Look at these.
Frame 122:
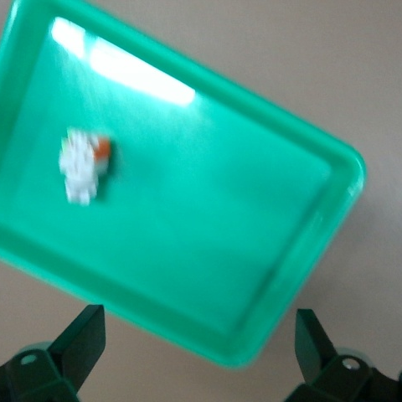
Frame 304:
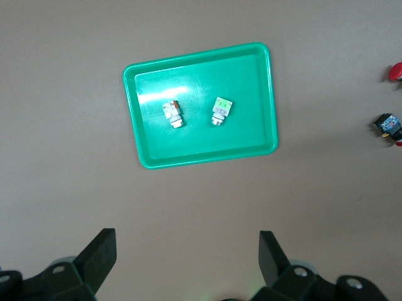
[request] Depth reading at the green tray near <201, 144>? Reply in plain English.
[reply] It's roughly 60.9 centimetres from the lens.
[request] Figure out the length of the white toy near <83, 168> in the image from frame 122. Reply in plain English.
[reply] close to 6.8 centimetres
